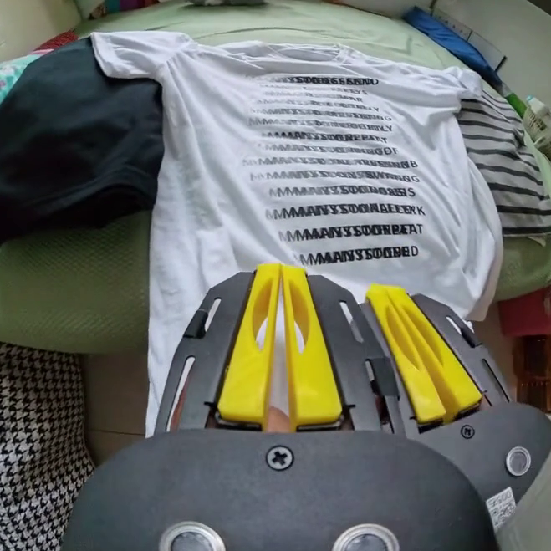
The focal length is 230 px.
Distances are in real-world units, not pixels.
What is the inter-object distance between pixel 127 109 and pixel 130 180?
0.132 m

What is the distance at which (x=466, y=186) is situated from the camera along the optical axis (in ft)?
1.045

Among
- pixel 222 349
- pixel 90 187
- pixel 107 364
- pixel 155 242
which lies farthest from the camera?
pixel 107 364

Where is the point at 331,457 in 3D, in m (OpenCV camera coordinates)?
(0.013, 0.044, 0.045)

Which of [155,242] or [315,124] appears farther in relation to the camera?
[315,124]

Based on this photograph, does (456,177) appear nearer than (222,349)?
No

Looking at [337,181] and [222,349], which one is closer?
[222,349]

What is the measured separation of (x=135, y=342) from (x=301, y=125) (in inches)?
17.77

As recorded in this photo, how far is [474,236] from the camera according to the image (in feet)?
1.029

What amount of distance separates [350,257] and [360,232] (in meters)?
0.040

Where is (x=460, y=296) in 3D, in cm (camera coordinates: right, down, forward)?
(30.4, 3.4, 31.3)

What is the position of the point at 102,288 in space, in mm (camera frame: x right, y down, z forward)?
(-254, 18, 290)

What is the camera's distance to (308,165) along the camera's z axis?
0.338 metres

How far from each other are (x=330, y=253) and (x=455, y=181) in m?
0.292

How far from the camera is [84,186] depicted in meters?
0.215

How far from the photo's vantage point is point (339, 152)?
357 mm

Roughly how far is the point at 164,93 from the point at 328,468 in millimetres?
455

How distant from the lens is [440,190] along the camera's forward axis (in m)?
0.332

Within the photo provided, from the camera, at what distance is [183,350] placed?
78 millimetres

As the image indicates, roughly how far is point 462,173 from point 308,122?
0.303 metres

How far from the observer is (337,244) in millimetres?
305

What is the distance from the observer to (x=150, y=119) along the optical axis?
25.5 cm

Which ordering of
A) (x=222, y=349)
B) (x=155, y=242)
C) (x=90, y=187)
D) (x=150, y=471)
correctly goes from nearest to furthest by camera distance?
(x=150, y=471) → (x=222, y=349) → (x=90, y=187) → (x=155, y=242)
